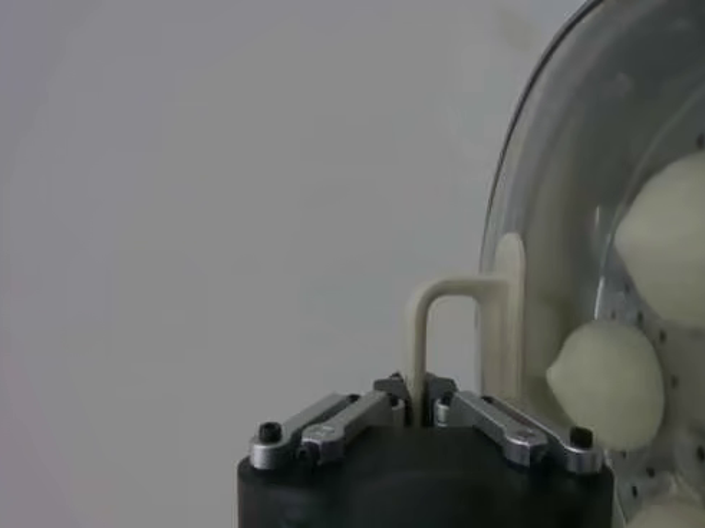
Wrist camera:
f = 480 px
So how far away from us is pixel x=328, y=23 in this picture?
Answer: Around 522 mm.
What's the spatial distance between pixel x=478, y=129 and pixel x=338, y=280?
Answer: Roughly 223 mm.
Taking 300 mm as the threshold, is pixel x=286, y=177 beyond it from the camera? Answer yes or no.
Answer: Yes.
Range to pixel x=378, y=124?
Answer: I'd estimate 513 mm.
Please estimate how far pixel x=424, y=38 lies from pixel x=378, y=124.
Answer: Around 109 mm, point to point.
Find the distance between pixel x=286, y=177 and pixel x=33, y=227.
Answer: About 266 mm.
